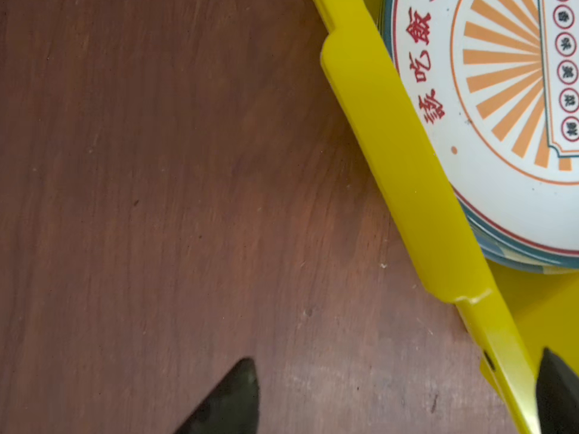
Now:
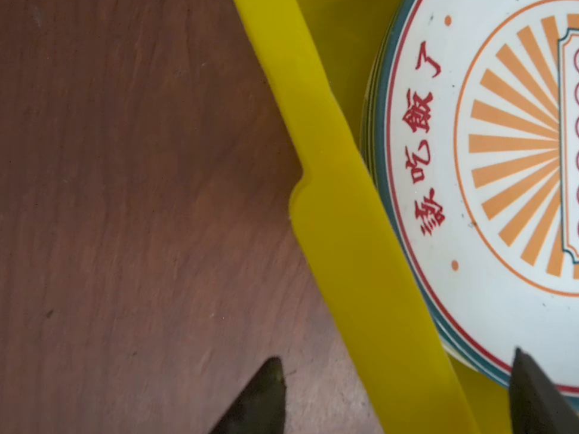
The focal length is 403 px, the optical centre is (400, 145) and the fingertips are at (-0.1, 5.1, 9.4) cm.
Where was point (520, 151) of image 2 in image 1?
[507, 63]
